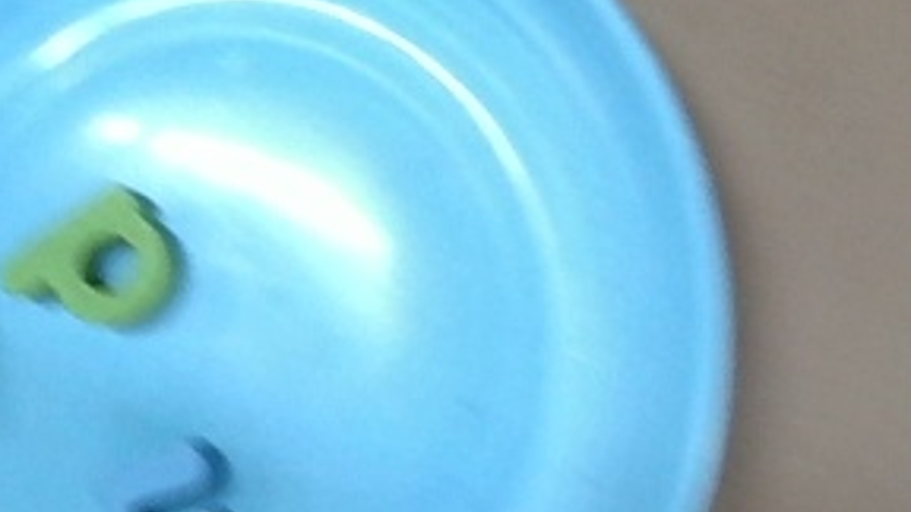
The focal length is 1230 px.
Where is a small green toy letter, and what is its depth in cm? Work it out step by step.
Position in the image: (61, 267)
Opposite edges: (63, 225), (132, 324)
Apparent span = √((132 - 63)² + (324 - 225)²) = 121 px
Actual span ≈ 2.4 cm
Depth = focal length × actual span / apparent span = 1230 × 2.4 / 121 = 24.4 cm
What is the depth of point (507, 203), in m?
0.237
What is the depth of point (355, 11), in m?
0.239
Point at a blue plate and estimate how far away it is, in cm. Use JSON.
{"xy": [251, 7], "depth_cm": 24.3}
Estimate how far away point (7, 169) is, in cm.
25.0
